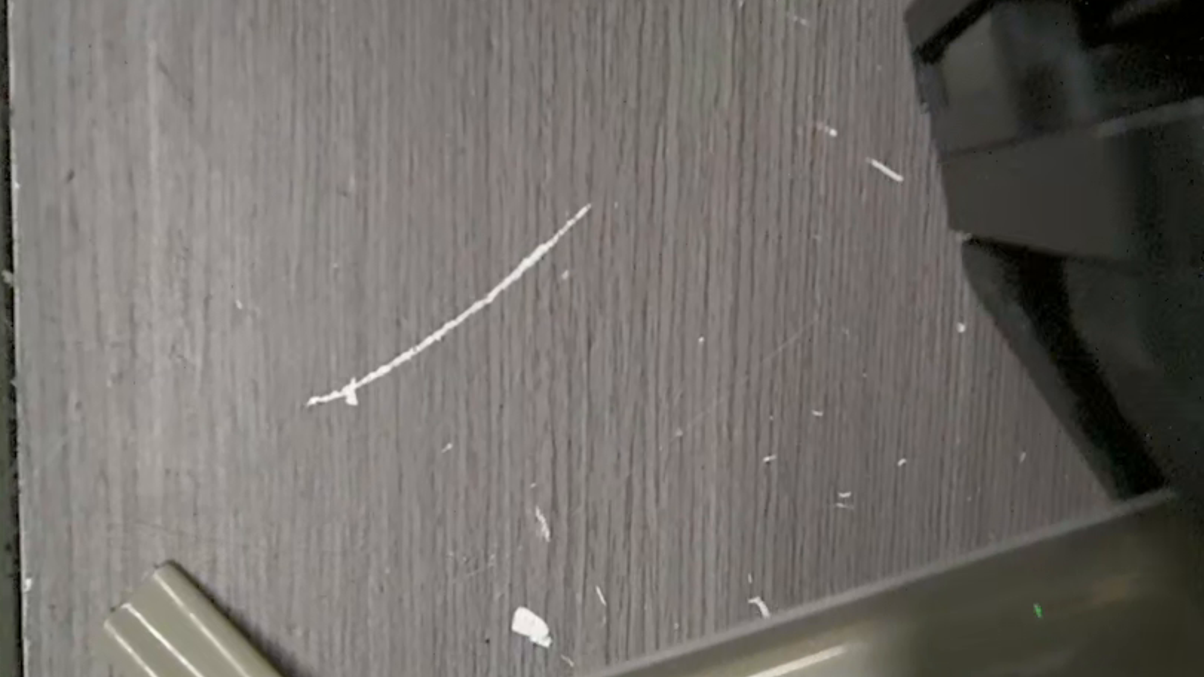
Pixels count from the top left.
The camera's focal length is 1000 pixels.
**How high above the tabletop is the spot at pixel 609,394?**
Approximately 0.0 cm

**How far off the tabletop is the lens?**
Approximately 24.7 cm

